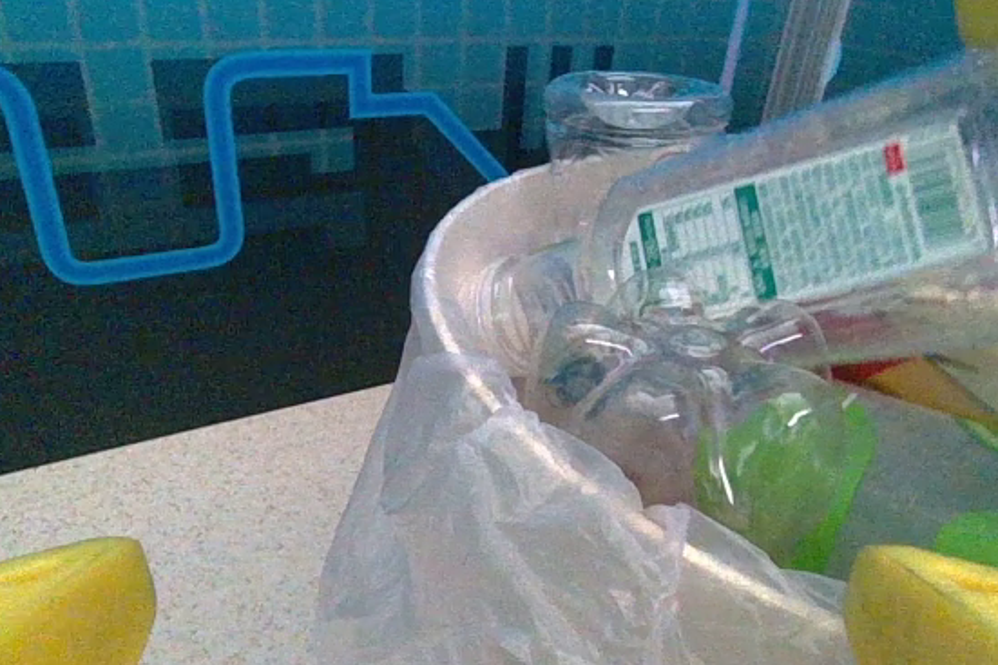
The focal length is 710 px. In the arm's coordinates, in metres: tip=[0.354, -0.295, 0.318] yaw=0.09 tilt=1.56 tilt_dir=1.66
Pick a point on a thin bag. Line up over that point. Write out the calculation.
Thin bag: at (488, 582)
Where the gripper would land: below the picture
Gap right in the picture ≈ 0.000 m
Gap up in the picture ≈ 0.015 m
Picture right, in the arm's axes = (cos(yaw), sin(yaw)) = (cos(0.09), sin(0.09)) = (0.996, 0.090)
Picture up, in the arm's axes = (-sin(yaw), cos(yaw)) = (-0.090, 0.996)
Move = gap right × picture right + gap up × picture up = 0.000 × (0.996, 0.090) + 0.015 × (-0.090, 0.996) = (-0.001, 0.015) m
Target = tip + move = (0.354, -0.295) + (-0.001, 0.015) = (0.353, -0.280) m
Length of the move = √((-0.001)² + 0.015²) = 0.015 m
Already lined up (within 0.02 m)? 0.015 < 0.02, so yes
